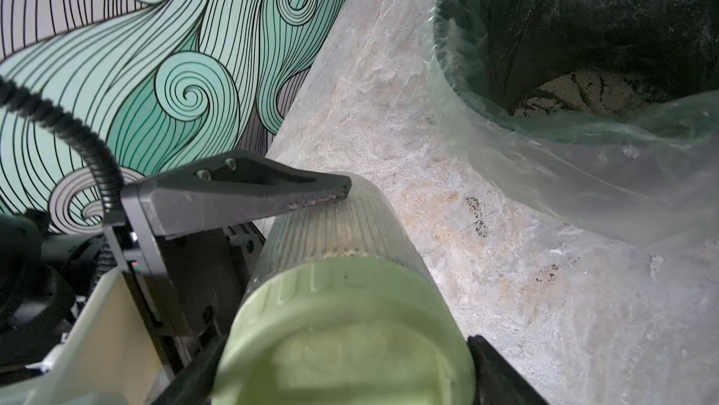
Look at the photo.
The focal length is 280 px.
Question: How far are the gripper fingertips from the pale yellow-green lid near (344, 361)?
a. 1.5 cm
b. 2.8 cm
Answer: a.

